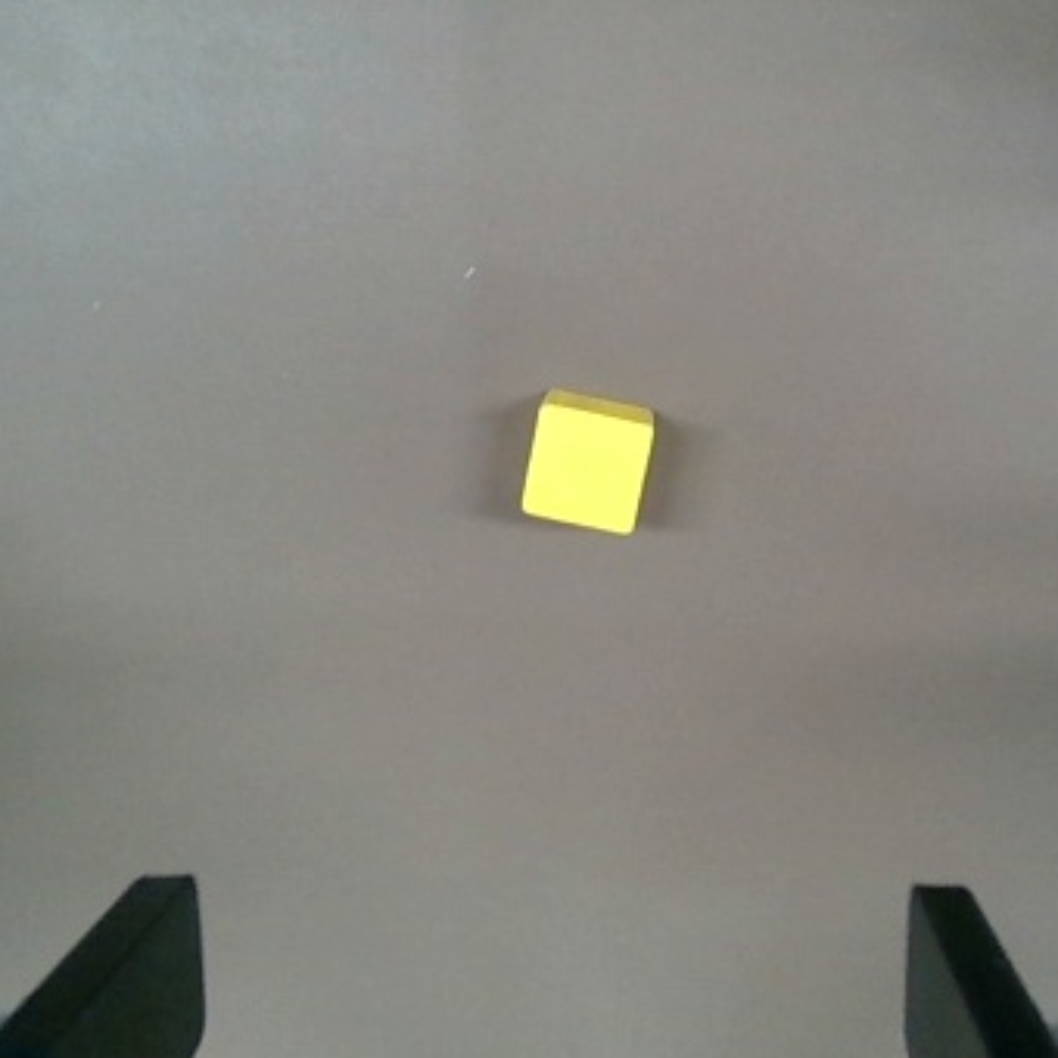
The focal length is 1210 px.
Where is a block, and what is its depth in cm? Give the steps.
Position in the image: (592, 443)
Opposite edges: (576, 525), (601, 400)
Apparent size = √((601 − 576)² + (525 − 400)²) = 127 px
Real size ≈ 5.5 cm
Distance from the camera = focal length × real size / apparent size = 1210 × 5.5 / 127 = 52.4 cm
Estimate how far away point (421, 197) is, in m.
0.54
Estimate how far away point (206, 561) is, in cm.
57.7
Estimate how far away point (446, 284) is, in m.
0.55
